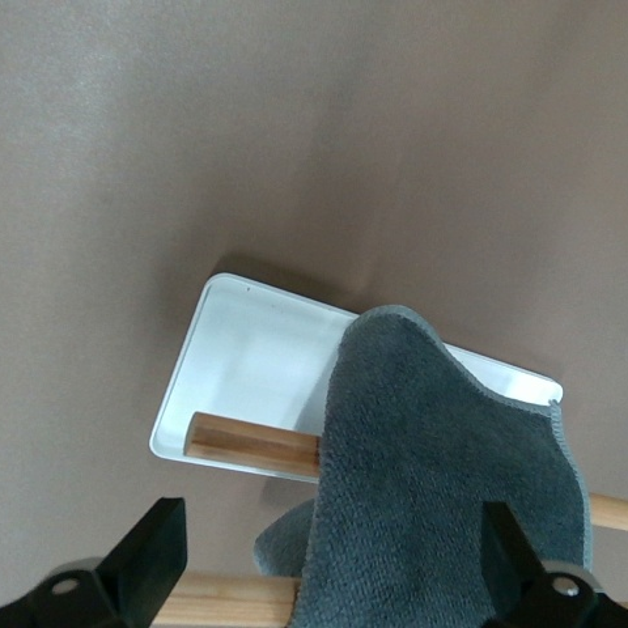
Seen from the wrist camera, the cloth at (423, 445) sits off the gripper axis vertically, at 1 centimeter up.
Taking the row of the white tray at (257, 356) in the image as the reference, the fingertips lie below it.
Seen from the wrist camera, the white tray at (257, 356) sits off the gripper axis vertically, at 3 centimeters up.
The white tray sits 27 centimeters from the camera.
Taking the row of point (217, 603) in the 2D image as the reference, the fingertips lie above it.
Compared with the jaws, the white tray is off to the left.
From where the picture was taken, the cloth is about 20 centimeters away.
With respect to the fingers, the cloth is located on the right.
